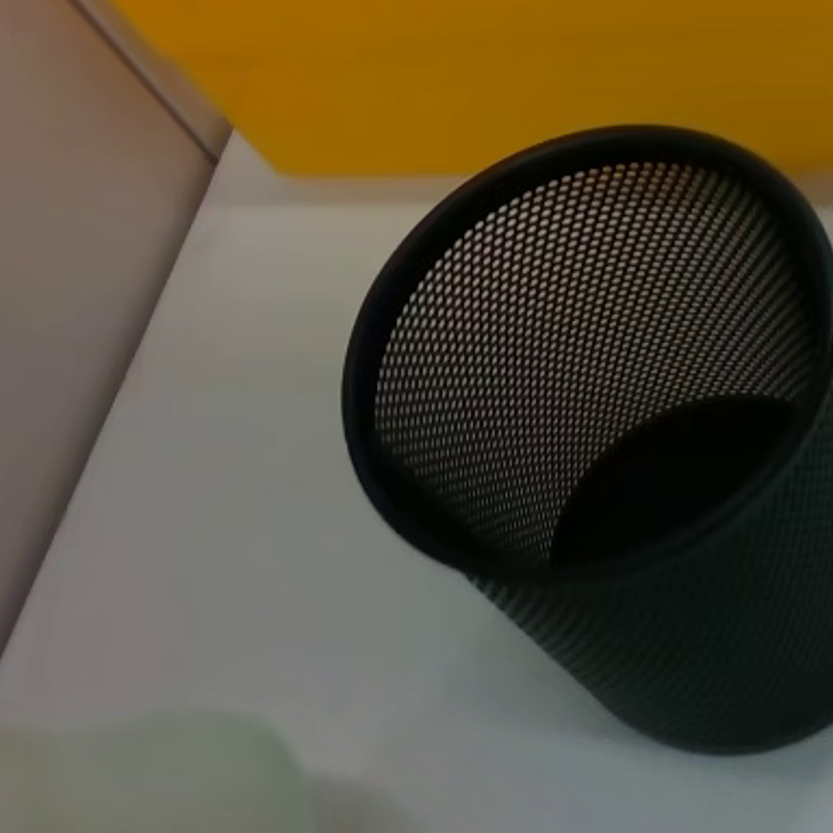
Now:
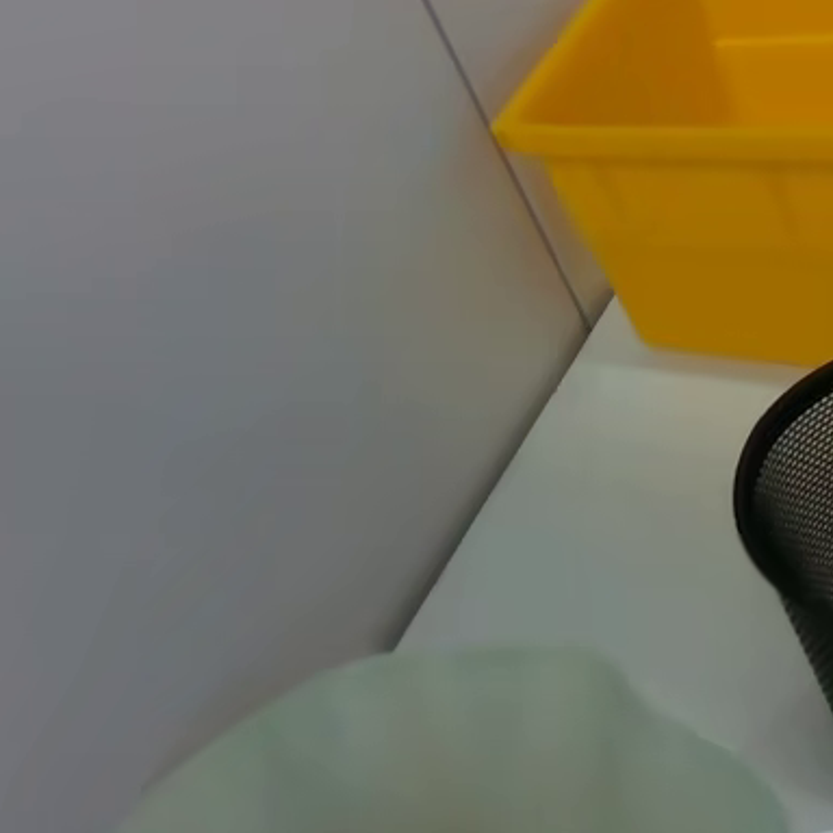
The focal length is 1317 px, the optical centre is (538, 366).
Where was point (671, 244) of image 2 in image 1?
[268, 41]
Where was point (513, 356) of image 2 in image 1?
[111, 217]
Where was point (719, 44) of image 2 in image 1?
out of view
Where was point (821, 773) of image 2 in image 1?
[548, 690]
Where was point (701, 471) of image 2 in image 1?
hidden
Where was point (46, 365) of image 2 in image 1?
out of view
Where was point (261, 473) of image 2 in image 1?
out of view
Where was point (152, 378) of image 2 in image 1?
out of view
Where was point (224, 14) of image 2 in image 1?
out of view
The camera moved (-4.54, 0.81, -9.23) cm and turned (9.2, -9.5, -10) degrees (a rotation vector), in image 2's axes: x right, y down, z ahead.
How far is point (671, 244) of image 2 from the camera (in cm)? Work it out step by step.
Same point in image 1: (268, 41)
Lens distortion: small
With the camera's turn undone = (268, 41) rotated by (-9.2, 9.5, 10) degrees = (533, 240)
Shift in x = 533 - 671 = -138 px
Pixels from centre = 533 - 538 = -5 px
Depth = (focal length * move right - pixels from centre * move ahead) / shift = (1317 * (-4.54) - (-5) * (-9.23)) / (-138) = (-5979.18 - 46.15) / (-138) = -6025.33 / (-138) = 43.7 cm
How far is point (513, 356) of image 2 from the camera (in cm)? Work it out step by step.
Same point in image 1: (111, 217)
Lens distortion: small
With the camera's turn undone = (111, 217) rotated by (-9.2, 9.5, 10) degrees = (357, 380)
Shift in x = 357 - 513 = -156 px
Pixels from centre = 357 - 538 = -181 px
Depth = (focal length * move right - pixels from centre * move ahead) / shift = (1317 * (-4.54) - (-181) * (-9.23)) / (-156) = (-5979.18 - 1670.63) / (-156) = -7649.81 / (-156) = 49.0 cm
